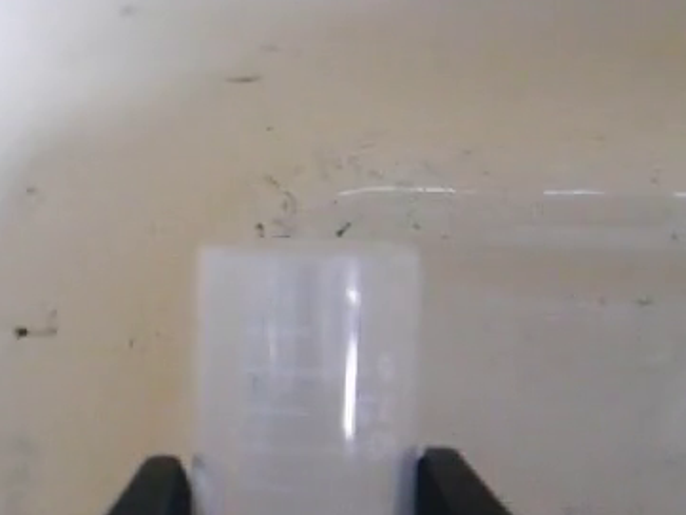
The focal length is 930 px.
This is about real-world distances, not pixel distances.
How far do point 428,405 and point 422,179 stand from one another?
0.047m

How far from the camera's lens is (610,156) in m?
0.186

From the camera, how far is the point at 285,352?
13.2cm

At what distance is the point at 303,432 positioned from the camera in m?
0.131

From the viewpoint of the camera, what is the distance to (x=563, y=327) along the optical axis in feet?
0.618

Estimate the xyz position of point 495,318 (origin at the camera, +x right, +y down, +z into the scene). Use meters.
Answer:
(0.031, 0.012, 0.191)

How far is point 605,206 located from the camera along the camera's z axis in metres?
0.187

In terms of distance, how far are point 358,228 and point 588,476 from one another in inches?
2.64

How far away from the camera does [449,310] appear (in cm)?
19.4

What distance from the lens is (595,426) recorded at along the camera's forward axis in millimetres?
185

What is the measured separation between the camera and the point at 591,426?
0.608 ft

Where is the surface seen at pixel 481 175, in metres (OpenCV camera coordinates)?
(0.028, -0.017, 0.192)

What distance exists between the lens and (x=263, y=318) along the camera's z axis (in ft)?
0.437

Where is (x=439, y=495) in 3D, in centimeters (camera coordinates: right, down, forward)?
(1.1, 2.7, 10.5)

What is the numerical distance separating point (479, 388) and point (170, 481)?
0.098 m
